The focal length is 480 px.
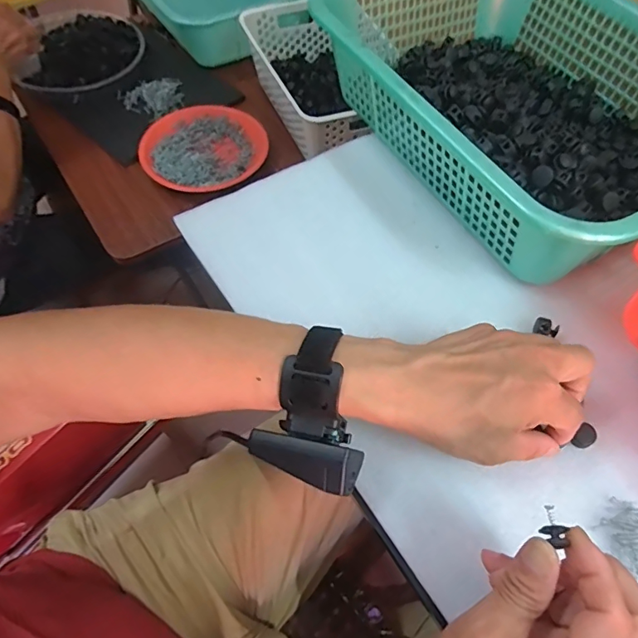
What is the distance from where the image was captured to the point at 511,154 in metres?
0.396

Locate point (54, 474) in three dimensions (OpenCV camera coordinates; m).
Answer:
(-0.371, 0.225, 0.717)

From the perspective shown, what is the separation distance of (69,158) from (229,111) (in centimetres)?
25.7

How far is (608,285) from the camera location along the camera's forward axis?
38.5cm

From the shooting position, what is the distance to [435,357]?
28.4cm

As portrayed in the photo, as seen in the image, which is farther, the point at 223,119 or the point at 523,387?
the point at 223,119

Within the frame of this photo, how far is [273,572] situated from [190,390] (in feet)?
0.821

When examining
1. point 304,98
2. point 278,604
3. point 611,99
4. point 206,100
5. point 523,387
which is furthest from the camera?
point 206,100

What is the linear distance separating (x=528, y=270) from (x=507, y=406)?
16.2 centimetres

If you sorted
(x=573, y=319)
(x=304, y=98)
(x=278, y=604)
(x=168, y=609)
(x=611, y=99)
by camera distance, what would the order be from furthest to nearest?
1. (x=304, y=98)
2. (x=611, y=99)
3. (x=278, y=604)
4. (x=168, y=609)
5. (x=573, y=319)

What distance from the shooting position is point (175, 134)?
2.679 ft

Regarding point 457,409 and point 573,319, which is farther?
point 573,319

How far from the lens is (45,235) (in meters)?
0.872

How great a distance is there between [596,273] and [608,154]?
14.3 cm

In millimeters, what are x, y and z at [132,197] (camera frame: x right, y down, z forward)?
(-271, -178, 753)

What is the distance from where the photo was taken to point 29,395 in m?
0.285

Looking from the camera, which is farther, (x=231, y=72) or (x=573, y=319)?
(x=231, y=72)

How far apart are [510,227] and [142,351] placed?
27.1 cm

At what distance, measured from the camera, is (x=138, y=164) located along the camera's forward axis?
2.604 ft

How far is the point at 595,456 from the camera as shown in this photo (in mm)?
319

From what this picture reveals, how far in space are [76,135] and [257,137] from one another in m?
0.274

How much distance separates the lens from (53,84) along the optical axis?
0.849 metres

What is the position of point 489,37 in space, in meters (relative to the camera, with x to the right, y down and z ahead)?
(0.216, -0.348, 0.590)
